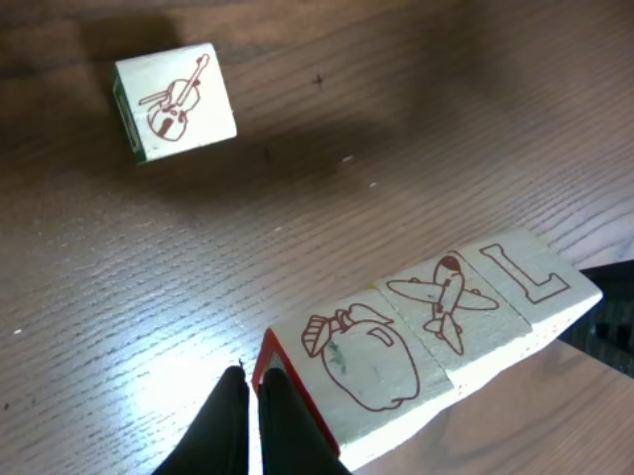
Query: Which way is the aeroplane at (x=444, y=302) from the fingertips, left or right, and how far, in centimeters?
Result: 4.6 centimeters right.
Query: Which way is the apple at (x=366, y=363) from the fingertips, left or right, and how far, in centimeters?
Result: 2.4 centimeters right.
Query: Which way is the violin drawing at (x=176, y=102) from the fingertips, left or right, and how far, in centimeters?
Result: 2.3 centimeters left.
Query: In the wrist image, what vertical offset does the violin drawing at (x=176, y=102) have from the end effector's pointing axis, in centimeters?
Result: 5.2 centimeters up.
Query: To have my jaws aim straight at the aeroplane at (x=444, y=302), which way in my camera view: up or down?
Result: Up.
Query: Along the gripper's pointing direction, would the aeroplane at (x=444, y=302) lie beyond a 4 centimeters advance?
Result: No.
